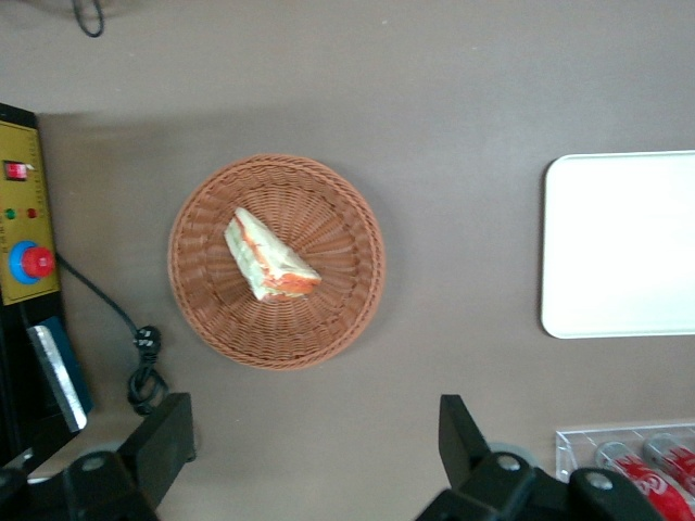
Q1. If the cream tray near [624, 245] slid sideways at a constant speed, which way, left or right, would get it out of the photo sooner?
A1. right

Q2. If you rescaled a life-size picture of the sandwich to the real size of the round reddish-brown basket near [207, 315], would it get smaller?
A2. no

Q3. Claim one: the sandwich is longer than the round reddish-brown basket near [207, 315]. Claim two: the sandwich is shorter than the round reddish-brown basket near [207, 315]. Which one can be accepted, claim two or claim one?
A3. claim two

